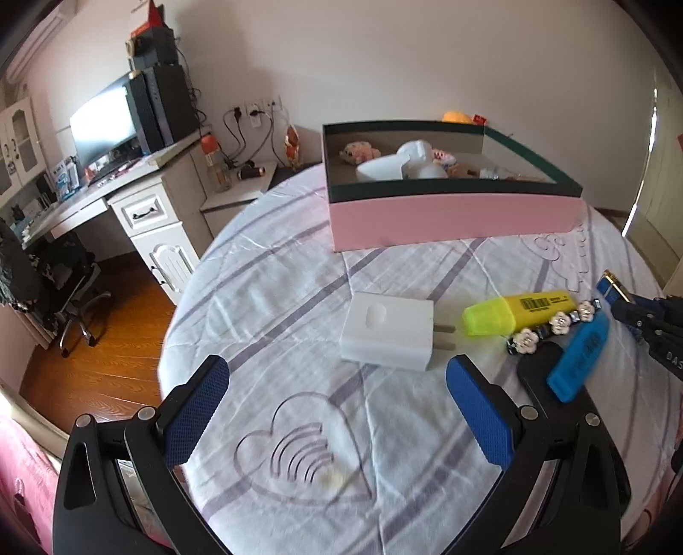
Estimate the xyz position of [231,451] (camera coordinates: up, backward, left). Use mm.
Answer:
(-90, -110, 55)

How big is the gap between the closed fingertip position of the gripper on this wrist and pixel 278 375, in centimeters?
4.0

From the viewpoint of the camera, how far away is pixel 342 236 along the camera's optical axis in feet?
0.686

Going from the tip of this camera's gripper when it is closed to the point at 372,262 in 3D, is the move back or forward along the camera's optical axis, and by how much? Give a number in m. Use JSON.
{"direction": "forward", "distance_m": 0.073}

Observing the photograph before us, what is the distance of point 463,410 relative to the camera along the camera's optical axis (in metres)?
0.086

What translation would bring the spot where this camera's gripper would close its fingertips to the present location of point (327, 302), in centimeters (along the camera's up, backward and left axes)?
(2.0, -4.8, 0.5)

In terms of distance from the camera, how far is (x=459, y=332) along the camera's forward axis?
15.0 cm

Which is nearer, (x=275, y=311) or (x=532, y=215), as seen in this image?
(x=275, y=311)

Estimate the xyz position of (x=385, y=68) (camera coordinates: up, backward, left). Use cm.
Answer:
(99.7, -92.0, -23.3)

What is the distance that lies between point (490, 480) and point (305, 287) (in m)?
0.173

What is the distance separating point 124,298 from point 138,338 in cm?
42.2

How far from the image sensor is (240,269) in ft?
0.695

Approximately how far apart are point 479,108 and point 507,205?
1.353 metres

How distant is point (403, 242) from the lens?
0.216 meters

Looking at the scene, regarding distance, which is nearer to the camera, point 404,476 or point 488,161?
point 404,476

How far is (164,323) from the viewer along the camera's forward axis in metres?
1.121

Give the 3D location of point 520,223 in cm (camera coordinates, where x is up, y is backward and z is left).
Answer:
(5.7, -20.5, -18.0)

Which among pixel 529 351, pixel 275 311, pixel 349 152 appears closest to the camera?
pixel 529 351

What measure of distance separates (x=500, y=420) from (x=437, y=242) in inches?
6.91

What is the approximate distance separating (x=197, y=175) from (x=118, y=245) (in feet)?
3.880

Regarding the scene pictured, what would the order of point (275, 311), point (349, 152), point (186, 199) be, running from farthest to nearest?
point (186, 199), point (349, 152), point (275, 311)

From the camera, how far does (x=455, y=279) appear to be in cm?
18.2

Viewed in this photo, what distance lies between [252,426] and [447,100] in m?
1.480

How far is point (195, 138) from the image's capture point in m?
0.915

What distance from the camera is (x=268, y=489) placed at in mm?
96

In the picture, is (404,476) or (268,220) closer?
(404,476)

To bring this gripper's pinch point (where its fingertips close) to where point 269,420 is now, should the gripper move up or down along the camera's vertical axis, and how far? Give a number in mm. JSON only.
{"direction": "down", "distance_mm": 39}
